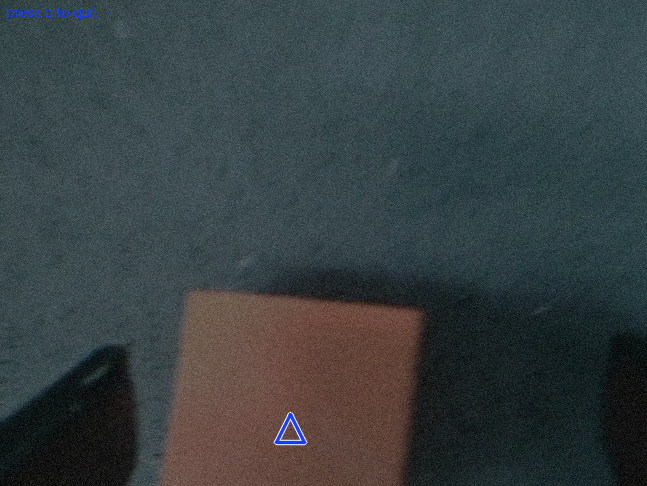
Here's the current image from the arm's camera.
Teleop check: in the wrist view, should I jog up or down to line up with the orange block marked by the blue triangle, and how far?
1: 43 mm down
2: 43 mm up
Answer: 1
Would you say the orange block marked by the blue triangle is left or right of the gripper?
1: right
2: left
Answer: 2
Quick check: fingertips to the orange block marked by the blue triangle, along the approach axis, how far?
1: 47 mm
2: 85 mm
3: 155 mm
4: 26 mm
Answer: 1
